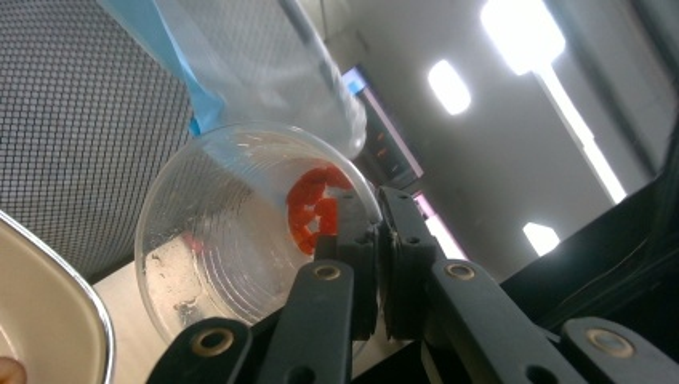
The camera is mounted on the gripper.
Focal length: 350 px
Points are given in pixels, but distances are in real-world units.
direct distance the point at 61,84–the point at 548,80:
2.53 m
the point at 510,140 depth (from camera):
2.52 m
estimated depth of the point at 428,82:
2.77 m
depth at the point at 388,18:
2.65 m
